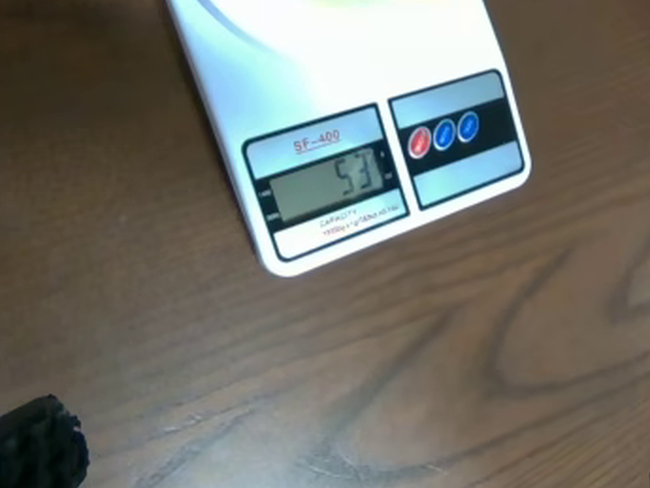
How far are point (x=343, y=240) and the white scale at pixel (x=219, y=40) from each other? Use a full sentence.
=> A straight line from point (x=343, y=240) to the white scale at pixel (x=219, y=40) would be 102 mm long.
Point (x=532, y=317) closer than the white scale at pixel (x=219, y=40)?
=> No
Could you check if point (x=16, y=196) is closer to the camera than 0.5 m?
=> Yes
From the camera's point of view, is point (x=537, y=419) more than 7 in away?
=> Yes
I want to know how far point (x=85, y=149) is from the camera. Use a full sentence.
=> The camera sees point (x=85, y=149) at a depth of 264 mm.
